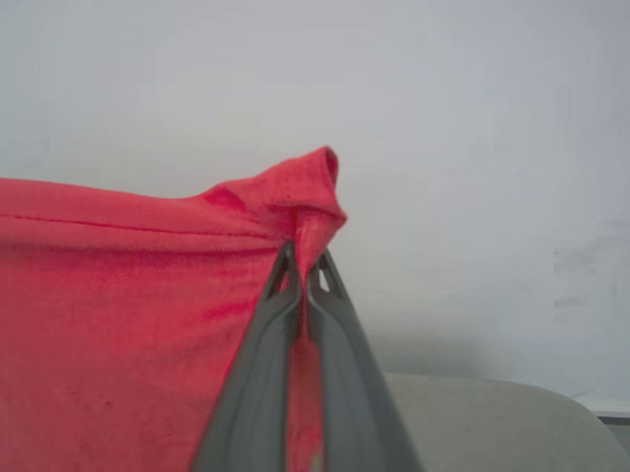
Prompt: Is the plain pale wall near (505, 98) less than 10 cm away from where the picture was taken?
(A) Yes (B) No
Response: B

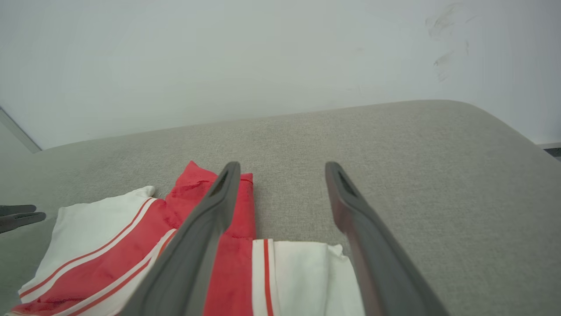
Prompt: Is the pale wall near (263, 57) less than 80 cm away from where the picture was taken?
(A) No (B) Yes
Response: B

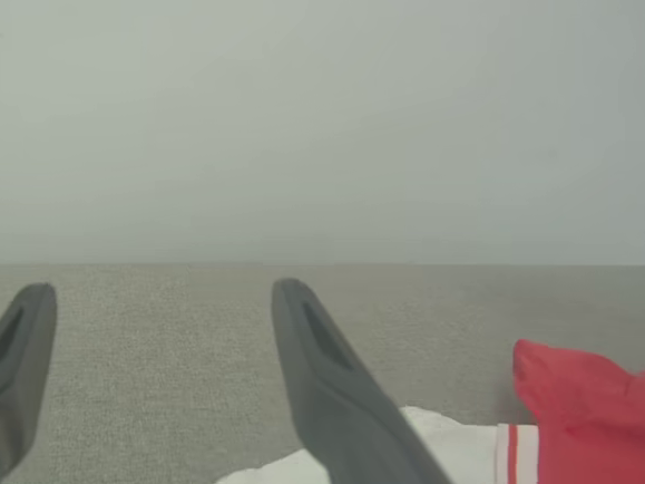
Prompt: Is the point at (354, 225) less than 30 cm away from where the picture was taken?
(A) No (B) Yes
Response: A

